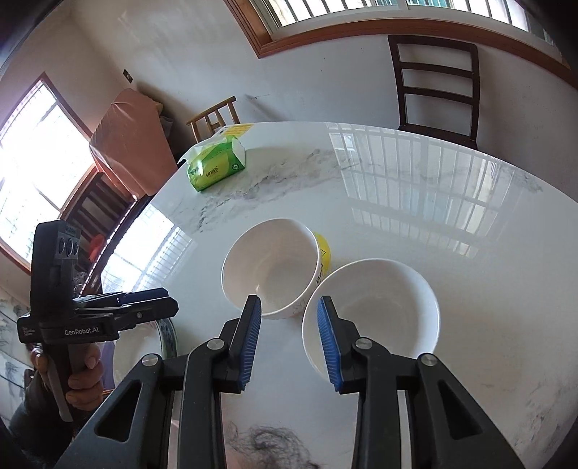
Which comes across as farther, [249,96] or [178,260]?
[249,96]

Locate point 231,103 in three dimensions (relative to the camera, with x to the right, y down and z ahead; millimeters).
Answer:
(-365, -914, 1190)

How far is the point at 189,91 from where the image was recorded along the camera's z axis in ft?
4.43

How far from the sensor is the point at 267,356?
0.23m

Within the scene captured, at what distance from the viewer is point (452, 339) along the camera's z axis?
0.536 feet

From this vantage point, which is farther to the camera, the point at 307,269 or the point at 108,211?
the point at 108,211

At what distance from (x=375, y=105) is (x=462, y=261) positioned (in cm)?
90.6

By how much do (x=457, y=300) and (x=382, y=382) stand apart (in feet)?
0.65

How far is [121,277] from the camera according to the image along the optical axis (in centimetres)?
46.6

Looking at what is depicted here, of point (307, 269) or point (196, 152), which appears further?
point (196, 152)

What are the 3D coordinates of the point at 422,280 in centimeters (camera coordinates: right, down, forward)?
(10.8, 2.9, 15.5)

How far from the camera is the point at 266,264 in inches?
11.07

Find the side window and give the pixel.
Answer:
[32, 144]

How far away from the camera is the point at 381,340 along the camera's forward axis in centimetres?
19.5

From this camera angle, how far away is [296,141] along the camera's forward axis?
0.45 m

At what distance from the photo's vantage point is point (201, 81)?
119.9 cm

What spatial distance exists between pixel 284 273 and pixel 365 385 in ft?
0.71

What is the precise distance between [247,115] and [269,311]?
146.9 centimetres
